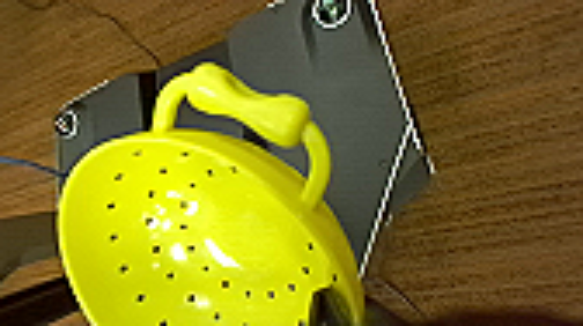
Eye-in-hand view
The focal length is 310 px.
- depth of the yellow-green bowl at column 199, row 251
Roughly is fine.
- 15 centimeters
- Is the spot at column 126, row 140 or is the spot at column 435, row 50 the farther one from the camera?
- The spot at column 435, row 50
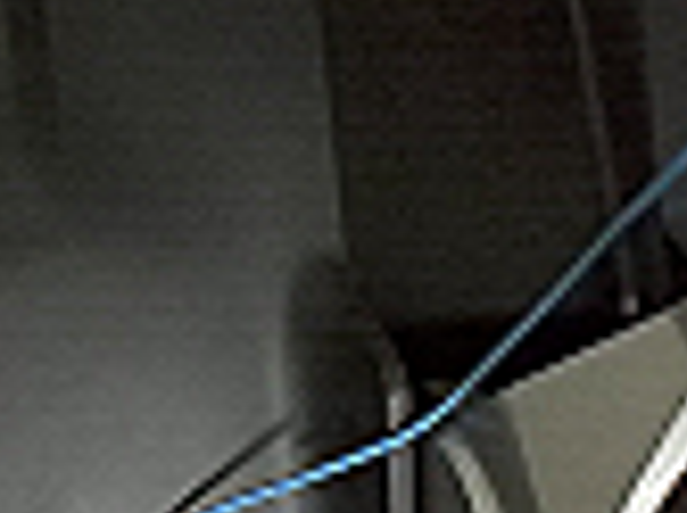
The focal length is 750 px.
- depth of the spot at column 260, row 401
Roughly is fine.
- 33 centimeters
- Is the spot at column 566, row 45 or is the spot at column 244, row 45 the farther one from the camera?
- The spot at column 566, row 45
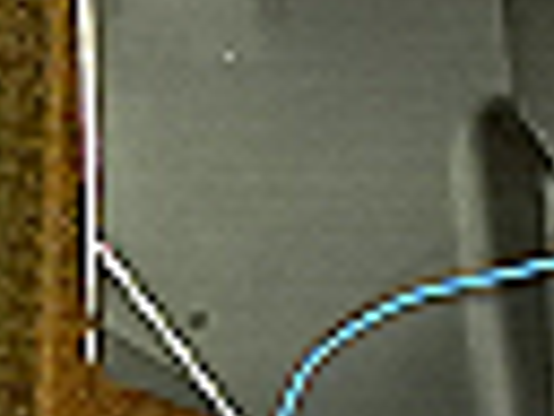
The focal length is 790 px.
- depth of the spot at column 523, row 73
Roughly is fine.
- 44 centimeters
